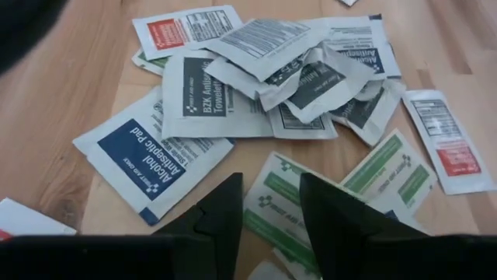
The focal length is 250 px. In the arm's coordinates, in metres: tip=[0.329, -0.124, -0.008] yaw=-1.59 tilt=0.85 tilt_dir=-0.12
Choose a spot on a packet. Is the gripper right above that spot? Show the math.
Packet: pixel (461, 169)
Going straight down, the gripper lands at: (272, 187)
Offset right in the image ≈ 0.104 m
Offset up in the image ≈ 0.015 m
Image right, in the arm's axes = (cos(yaw), sin(yaw)) = (cos(-1.59), sin(-1.59)) = (-0.019, -1.000)
Image up, in the arm's axes = (-sin(yaw), cos(yaw)) = (1.000, -0.019)
Move = offset right × image right + offset up × image up = 0.104 × (-0.019, -1.000) + 0.015 × (1.000, -0.019) = (0.013, -0.104) m
New position = tip + move = (0.329, -0.124) + (0.013, -0.104) = (0.342, -0.228) m
Length of the move = √(0.013² + (-0.104)²) = 0.105 m
Lined up (within 0.02 m)? 0.105 ≥ 0.02, so no
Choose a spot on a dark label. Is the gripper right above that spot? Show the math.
Dark label: pixel (204, 90)
Going straight down, the gripper lands at: (272, 187)
Offset right in the image ≈ -0.033 m
Offset up in the image ≈ 0.045 m
Image right, in the arm's axes = (cos(yaw), sin(yaw)) = (cos(-1.59), sin(-1.59)) = (-0.019, -1.000)
Image up, in the arm's axes = (-sin(yaw), cos(yaw)) = (1.000, -0.019)
Move = offset right × image right + offset up × image up = -0.033 × (-0.019, -1.000) + 0.045 × (1.000, -0.019) = (0.046, 0.032) m
New position = tip + move = (0.329, -0.124) + (0.046, 0.032) = (0.375, -0.092) m
Length of the move = √(0.046² + 0.032²) = 0.056 m
Lined up (within 0.02 m)? 0.056 ≥ 0.02, so no
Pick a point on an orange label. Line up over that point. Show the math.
Orange label: pixel (165, 32)
Going straight down, the gripper lands at: (272, 187)
Offset right in the image ≈ -0.059 m
Offset up in the image ≈ 0.087 m
Image right, in the arm's axes = (cos(yaw), sin(yaw)) = (cos(-1.59), sin(-1.59)) = (-0.019, -1.000)
Image up, in the arm's axes = (-sin(yaw), cos(yaw)) = (1.000, -0.019)
Move = offset right × image right + offset up × image up = -0.059 × (-0.019, -1.000) + 0.087 × (1.000, -0.019) = (0.088, 0.057) m
New position = tip + move = (0.329, -0.124) + (0.088, 0.057) = (0.417, -0.067) m
Length of the move = √(0.088² + 0.057²) = 0.105 m
Lined up before moving (within 0.02 m)? 0.105 ≥ 0.02, so no
